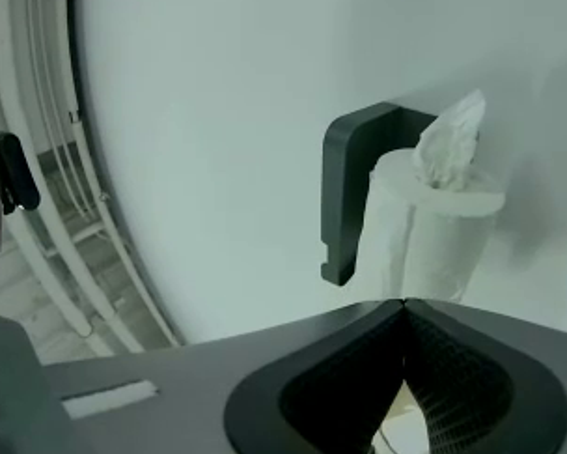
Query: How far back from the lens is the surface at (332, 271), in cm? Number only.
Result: 27.3
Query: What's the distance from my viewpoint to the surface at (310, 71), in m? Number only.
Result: 0.253
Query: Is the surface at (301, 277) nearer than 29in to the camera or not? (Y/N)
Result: Y.
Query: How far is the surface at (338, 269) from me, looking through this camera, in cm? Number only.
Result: 26.6
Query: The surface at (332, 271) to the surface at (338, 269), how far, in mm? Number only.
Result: 8
